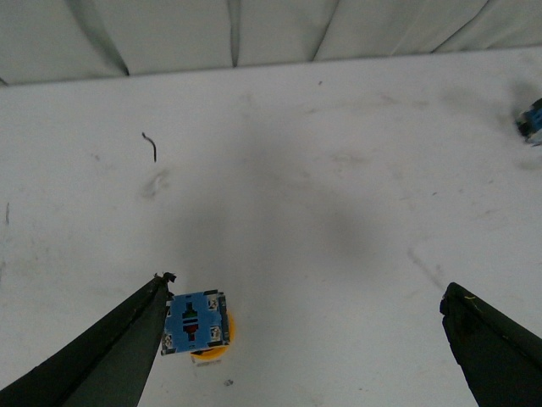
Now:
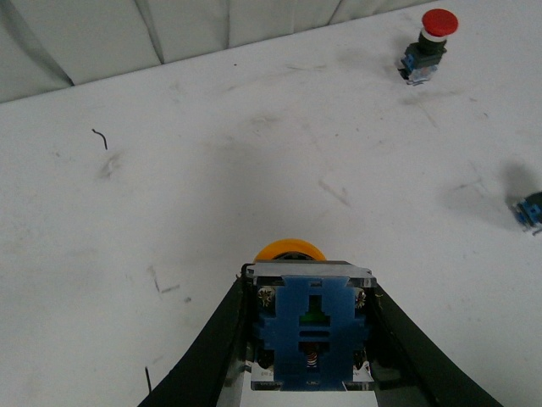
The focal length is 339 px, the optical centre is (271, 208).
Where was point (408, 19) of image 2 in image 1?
[529, 62]
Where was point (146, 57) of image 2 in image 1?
[219, 56]
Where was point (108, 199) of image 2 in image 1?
[148, 226]
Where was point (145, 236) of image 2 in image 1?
[186, 284]
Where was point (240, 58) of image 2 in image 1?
[326, 76]
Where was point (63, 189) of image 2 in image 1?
[96, 203]
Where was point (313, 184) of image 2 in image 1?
[401, 253]
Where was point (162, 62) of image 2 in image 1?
[234, 65]
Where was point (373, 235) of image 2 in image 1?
hidden
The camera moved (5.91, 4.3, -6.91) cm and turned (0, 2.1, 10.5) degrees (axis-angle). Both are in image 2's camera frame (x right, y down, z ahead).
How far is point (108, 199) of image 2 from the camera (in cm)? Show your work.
Match in image 1: (148, 226)
Lens distortion: small
With the camera's turn undone = (148, 226) rotated by (0, -2.1, -10.5) degrees = (139, 250)
Shift in y = 250 - 199 = 51 px
Pixels from centre = 250 - 208 = 42 px
Depth = (focal length * move down - pixels from centre * move ahead) / shift = (339 * 4.3 - 42 * (-6.91)) / 51 = (1457.7 - (-290.22)) / 51 = 1747.92 / 51 = 34.3 cm
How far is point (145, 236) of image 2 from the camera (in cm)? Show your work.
Match in image 1: (186, 284)
Lens distortion: small
With the camera's turn undone = (186, 284) rotated by (0, -2.1, -10.5) degrees = (188, 300)
Shift in y = 300 - 236 = 64 px
Pixels from centre = 300 - 208 = 92 px
Depth = (focal length * move down - pixels from centre * move ahead) / shift = (339 * 4.3 - 92 * (-6.91)) / 64 = (1457.7 - (-635.72)) / 64 = 2093.42 / 64 = 32.7 cm
